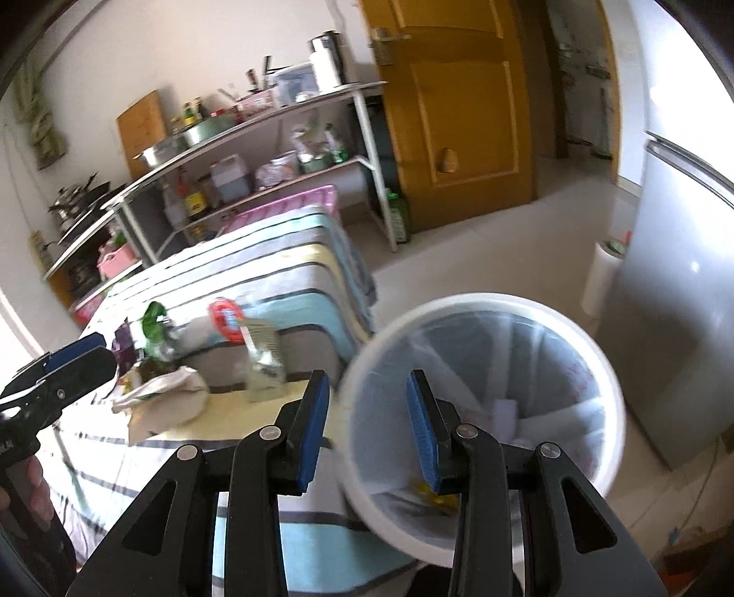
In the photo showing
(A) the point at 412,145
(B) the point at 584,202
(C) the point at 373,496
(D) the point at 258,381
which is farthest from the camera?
(B) the point at 584,202

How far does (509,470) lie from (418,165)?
124.5 cm

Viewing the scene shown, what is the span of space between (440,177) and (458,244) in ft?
1.046

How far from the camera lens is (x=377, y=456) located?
0.224 metres

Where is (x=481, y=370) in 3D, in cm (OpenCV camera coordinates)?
(13.9, 7.4, 31.3)

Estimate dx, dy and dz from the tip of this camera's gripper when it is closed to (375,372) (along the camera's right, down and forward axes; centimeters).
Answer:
(0.9, 2.1, 12.3)

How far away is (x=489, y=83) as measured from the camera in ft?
2.870

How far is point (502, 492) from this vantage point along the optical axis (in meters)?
0.050

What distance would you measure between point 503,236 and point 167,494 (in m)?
1.351

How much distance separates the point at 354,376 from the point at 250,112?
3.704 feet

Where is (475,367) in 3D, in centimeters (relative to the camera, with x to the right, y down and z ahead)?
(12.9, 6.9, 31.1)

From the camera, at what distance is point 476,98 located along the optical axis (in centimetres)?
92.2

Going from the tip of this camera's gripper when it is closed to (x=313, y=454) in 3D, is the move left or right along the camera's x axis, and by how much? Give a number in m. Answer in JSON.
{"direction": "left", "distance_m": 0.017}

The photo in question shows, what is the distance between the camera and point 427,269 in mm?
1090

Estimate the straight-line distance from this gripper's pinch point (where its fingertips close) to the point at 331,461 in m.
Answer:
0.068

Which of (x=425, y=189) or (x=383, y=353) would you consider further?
(x=425, y=189)

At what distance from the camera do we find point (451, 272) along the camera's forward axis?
3.433ft

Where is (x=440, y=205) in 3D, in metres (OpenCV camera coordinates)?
(0.350, -0.484, 1.231)

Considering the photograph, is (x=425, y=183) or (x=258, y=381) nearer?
(x=258, y=381)

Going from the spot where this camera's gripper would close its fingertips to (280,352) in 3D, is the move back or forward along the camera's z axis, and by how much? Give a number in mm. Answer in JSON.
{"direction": "forward", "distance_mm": 92}

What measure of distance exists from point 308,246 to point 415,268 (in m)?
0.815

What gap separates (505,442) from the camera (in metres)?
0.280

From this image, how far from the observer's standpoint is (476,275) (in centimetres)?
100.5

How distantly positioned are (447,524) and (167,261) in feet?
2.137

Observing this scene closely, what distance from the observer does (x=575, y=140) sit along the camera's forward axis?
186.4cm

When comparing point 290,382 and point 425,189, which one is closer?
point 290,382

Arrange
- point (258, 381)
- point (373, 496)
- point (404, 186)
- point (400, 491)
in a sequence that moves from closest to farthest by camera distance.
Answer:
point (373, 496), point (258, 381), point (400, 491), point (404, 186)
